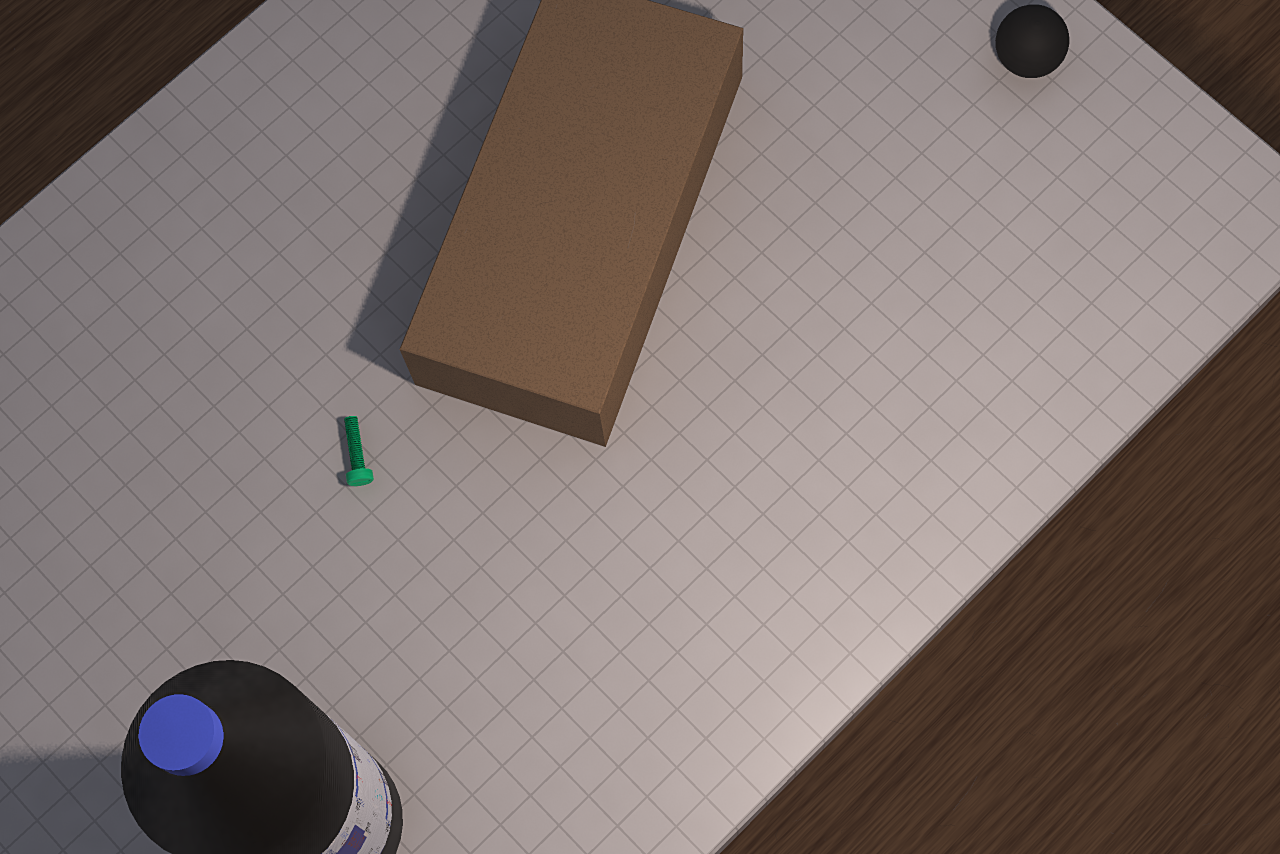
### Depth estimate for pixel [275, 758], please.
[A] 424 mm
[B] 856 mm
[C] 104 mm
[D] 209 mm
[B]

### What's nearer the camera in this picture, pixel [1033, 725] or the ball at pixel [1032, 41]?
[A] the ball at pixel [1032, 41]
[B] pixel [1033, 725]
[A]

### Distance to the bolt at pixel [356, 455] exceeds distance to the bottle at pixel [252, 770] by how much?
[A] 675 mm
[B] 311 mm
[C] 66 mm
[D] 143 mm
[B]

### Estimate how far from the lens pixel [152, 459] is.
[A] 696 mm
[B] 1172 mm
[B]

### Find the distance between the box at pixel [575, 212] and the camera.
[A] 2283 mm
[B] 1140 mm
[B]

### Pixel [37, 204] — depth?
[A] 633 mm
[B] 1222 mm
[B]

